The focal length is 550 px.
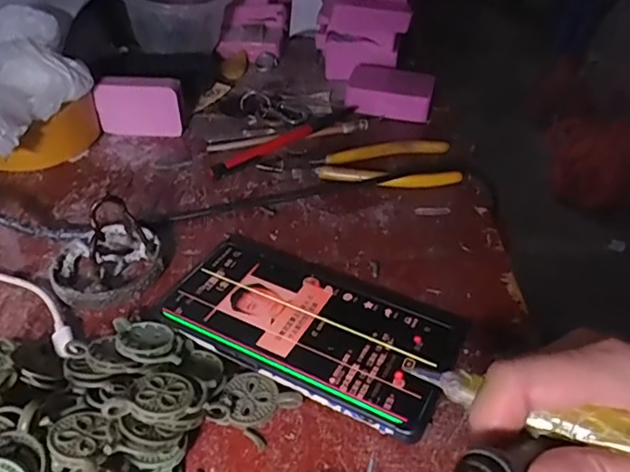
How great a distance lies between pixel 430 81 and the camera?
0.509 metres

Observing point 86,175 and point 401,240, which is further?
point 86,175

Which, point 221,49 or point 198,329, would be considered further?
point 221,49

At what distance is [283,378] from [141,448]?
7.6 centimetres

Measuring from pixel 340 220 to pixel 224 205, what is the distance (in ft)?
0.283

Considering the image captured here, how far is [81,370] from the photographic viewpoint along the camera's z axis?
10.79 inches

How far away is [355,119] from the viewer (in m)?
0.481

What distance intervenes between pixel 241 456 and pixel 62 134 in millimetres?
314

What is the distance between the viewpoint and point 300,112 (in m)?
0.489

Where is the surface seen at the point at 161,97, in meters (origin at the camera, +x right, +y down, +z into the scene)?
(-0.126, -0.114, 0.454)

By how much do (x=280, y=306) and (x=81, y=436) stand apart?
0.121m

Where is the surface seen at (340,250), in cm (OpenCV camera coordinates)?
(1.7, 1.0, 36.8)

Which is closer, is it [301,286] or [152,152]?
[301,286]

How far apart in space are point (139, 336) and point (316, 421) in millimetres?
105

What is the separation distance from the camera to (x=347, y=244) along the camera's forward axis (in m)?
0.372

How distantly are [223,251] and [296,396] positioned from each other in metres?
0.113

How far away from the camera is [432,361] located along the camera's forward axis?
285 mm

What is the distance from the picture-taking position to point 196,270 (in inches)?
13.26

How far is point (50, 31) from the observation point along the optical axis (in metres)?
0.435

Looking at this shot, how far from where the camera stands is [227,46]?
1.927ft

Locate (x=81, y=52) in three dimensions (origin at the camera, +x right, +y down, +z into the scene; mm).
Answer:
(-247, -194, 583)

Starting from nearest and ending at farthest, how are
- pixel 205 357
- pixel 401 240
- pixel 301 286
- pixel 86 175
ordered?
pixel 205 357 → pixel 301 286 → pixel 401 240 → pixel 86 175

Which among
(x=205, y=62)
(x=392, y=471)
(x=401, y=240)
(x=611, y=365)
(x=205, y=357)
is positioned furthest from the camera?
(x=205, y=62)
